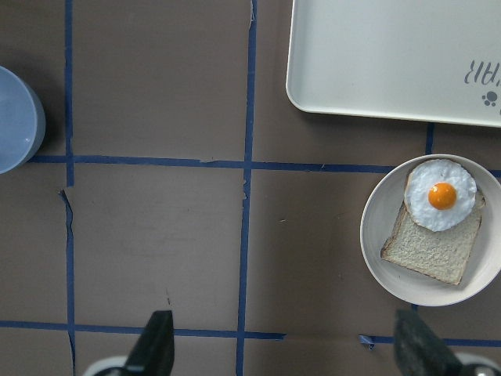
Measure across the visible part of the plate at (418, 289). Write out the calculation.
Actual size: about 19.7 cm
Edge pixels: (430, 155), (430, 305)
Size in pixels = 305 - 155 = 150 px
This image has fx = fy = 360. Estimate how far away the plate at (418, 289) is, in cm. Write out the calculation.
Depth = focal length * actual size / size in pixels = 360 * 19.7 / 150 = 47.3 cm
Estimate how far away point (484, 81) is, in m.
0.47
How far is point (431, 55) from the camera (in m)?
0.47
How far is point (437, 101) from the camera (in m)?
0.48
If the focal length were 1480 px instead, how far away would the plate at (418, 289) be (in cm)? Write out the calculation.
Depth = focal length * actual size / size in pixels = 1480 * 19.7 / 150 = 194.4 cm
